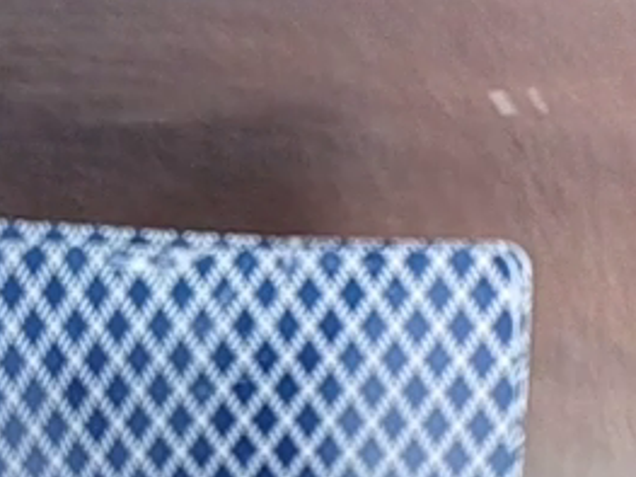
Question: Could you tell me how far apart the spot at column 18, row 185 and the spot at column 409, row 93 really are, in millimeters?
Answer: 54 mm or so.

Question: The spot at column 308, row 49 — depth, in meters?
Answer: It's 0.108 m away.

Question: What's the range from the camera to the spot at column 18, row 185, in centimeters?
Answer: About 10.1 cm.

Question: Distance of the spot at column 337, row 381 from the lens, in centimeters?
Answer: Maybe 7.4 cm.

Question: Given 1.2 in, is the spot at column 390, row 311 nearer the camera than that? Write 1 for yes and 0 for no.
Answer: 0

